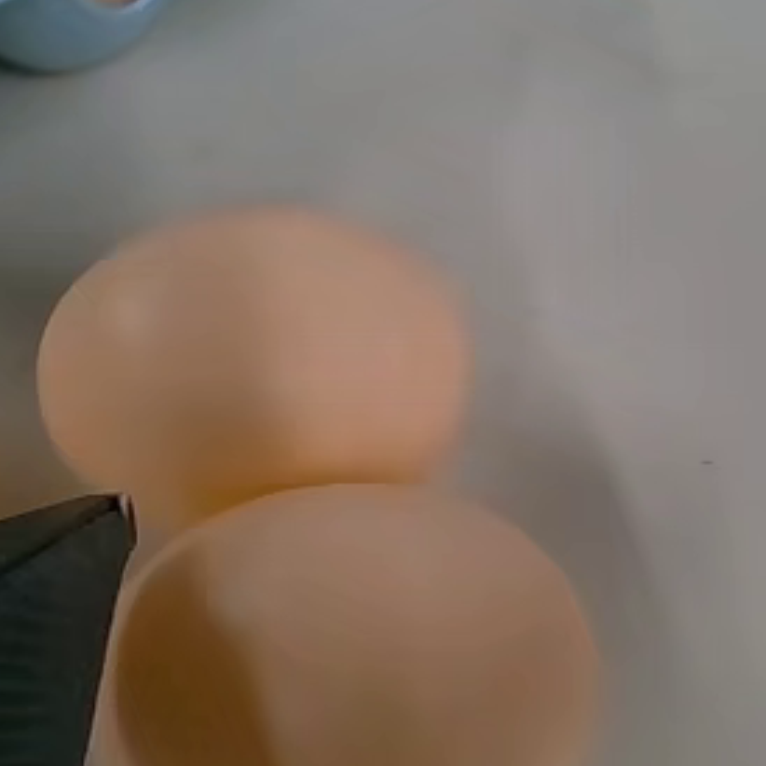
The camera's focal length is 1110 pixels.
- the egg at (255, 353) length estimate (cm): 5
